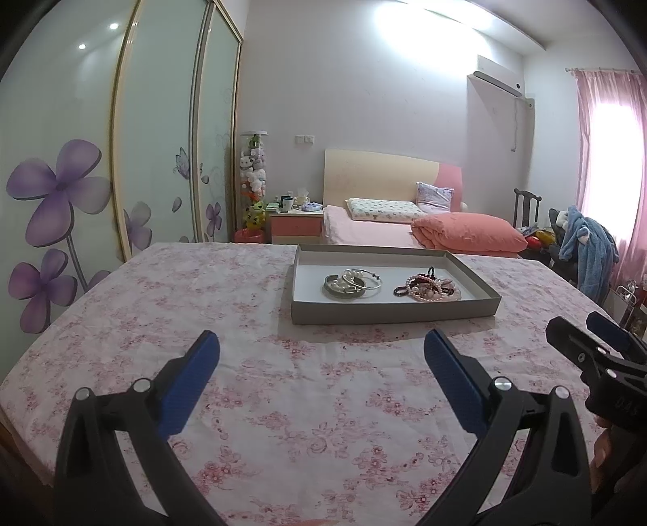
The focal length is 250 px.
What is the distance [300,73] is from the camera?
6.106ft

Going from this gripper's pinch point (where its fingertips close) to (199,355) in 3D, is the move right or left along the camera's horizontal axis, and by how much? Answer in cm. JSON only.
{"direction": "left", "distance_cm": 4.9}

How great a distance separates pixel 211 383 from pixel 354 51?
2.746 meters

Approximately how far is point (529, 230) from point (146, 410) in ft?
9.513

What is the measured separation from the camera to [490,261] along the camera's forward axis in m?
0.554

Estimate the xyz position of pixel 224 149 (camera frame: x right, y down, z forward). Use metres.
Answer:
(-0.858, -1.000, 1.897)

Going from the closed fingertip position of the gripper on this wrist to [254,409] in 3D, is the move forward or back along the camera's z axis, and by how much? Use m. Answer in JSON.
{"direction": "forward", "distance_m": 0.059}

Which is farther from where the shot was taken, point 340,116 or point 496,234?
point 340,116

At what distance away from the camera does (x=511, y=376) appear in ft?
0.698

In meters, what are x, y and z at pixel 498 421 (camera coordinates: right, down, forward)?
(0.050, 0.044, 0.046)

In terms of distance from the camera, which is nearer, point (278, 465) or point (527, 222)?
point (278, 465)

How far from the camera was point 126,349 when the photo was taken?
0.221 meters

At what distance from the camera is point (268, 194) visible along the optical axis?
2.325 meters

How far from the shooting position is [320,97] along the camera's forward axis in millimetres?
1978

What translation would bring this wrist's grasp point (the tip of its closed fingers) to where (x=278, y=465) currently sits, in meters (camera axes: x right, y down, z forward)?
(-0.033, 0.119, 0.011)

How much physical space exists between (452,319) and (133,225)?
1.184 meters

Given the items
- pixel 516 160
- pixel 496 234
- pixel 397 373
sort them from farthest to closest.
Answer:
pixel 516 160
pixel 496 234
pixel 397 373

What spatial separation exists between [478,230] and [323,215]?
125.2 centimetres

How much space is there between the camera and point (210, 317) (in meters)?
0.308

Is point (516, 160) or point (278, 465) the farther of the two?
point (516, 160)

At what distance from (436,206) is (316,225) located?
1198 mm

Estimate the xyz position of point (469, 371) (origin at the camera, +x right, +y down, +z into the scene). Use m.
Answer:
(0.053, 0.039, 0.072)

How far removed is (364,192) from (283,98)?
1.219 m

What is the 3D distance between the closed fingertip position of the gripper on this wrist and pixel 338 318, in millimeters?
181

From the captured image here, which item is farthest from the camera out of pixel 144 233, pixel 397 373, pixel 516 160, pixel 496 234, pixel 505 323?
pixel 516 160

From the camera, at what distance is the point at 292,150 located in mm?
2176

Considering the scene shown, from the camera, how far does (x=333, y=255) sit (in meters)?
0.488
